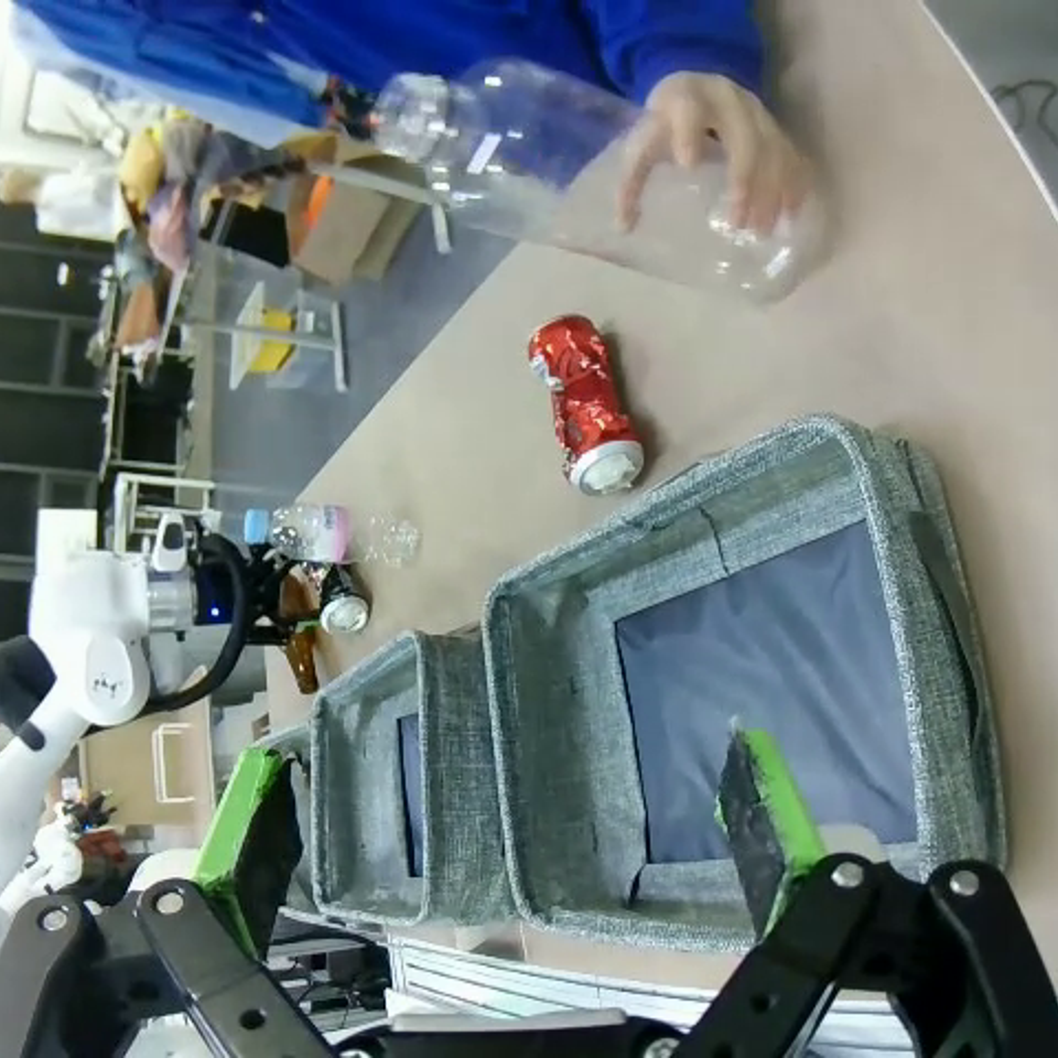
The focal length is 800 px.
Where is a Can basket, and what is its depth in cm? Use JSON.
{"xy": [730, 497], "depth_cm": 39.3}
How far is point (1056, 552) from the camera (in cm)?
28.1
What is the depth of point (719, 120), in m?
0.358
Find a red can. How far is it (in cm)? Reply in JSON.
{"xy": [583, 404], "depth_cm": 52.1}
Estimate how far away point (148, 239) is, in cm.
210.1
